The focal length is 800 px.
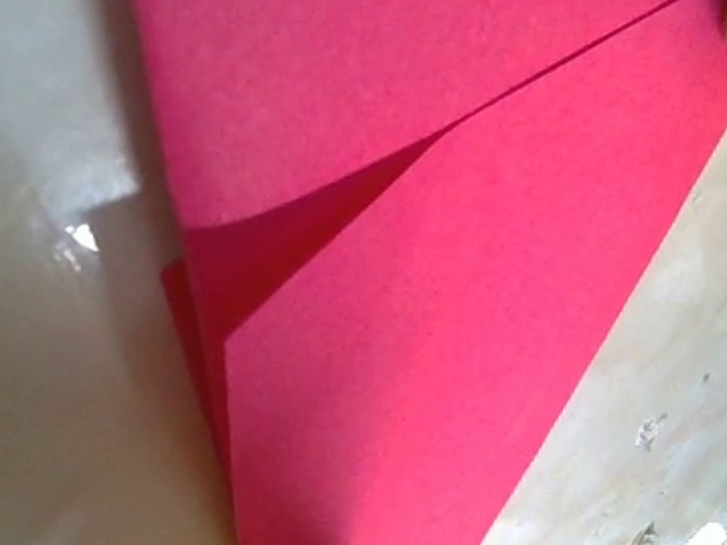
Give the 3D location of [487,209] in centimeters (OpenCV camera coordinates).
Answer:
(1.2, -0.6, 7.8)

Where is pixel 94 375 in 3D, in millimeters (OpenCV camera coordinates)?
(-20, 8, 58)

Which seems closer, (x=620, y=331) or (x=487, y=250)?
(x=487, y=250)

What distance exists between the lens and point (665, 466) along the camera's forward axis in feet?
0.493

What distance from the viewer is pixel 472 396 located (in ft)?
0.299

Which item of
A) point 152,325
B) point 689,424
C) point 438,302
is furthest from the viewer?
point 689,424

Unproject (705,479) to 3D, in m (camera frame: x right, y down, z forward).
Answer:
(0.073, 0.044, 0.171)

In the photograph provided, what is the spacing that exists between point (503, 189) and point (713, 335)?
2.96 inches

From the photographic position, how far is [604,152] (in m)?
0.087

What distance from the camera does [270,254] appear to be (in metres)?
0.062

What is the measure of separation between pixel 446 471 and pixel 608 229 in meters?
0.034

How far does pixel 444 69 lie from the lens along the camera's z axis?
6.7 cm

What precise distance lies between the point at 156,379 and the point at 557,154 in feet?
0.149

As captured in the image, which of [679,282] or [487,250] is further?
[679,282]

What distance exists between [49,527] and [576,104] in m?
0.061

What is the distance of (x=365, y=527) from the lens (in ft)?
0.291

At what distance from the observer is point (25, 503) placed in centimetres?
5.8

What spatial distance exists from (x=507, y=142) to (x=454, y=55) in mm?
12

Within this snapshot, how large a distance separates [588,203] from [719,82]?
2.3cm

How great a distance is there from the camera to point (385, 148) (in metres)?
0.066

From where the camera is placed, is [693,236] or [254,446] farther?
[693,236]

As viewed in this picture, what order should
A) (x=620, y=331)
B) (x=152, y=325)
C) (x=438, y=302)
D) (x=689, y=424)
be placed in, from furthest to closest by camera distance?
(x=689, y=424) → (x=620, y=331) → (x=438, y=302) → (x=152, y=325)

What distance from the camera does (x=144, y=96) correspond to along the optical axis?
0.169 ft
